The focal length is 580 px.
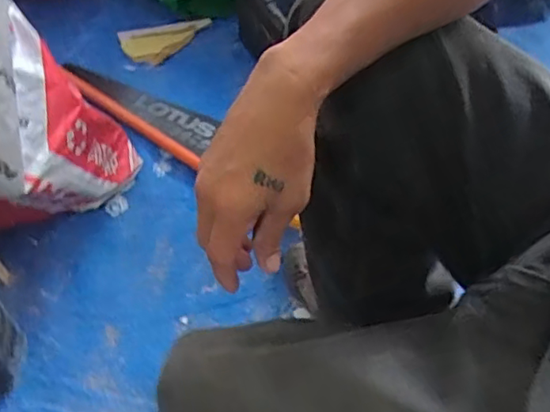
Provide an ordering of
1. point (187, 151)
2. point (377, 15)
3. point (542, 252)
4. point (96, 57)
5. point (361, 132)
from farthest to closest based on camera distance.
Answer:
point (96, 57)
point (187, 151)
point (361, 132)
point (542, 252)
point (377, 15)

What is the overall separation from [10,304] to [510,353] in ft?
1.99

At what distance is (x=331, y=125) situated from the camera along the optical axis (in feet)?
1.53

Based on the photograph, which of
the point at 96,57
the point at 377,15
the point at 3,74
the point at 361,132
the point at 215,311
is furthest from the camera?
the point at 96,57

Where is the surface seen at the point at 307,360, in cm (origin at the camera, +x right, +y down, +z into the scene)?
(2.4, 11.9, 45.0)

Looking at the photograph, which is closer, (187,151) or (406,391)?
(406,391)

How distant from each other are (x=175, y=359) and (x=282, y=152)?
224 millimetres

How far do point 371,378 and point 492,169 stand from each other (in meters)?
0.19

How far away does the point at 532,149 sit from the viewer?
0.47 metres

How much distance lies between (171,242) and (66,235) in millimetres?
154

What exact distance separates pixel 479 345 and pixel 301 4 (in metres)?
0.29

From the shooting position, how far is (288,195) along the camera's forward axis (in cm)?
38.3

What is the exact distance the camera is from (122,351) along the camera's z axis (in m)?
0.72

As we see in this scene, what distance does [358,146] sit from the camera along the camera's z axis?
1.615 feet

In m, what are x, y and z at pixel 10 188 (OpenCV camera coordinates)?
(-0.322, -0.021, 0.681)

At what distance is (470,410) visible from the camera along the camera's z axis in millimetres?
399

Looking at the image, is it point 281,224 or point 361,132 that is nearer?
point 281,224

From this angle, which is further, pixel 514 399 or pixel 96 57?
pixel 96 57

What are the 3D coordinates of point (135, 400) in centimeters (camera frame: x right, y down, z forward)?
(-16.8, 23.5, 68.7)

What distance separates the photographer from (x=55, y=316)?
2.439 ft

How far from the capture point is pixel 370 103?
0.46 metres

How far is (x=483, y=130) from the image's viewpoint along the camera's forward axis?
473mm

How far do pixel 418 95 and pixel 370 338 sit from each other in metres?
0.19
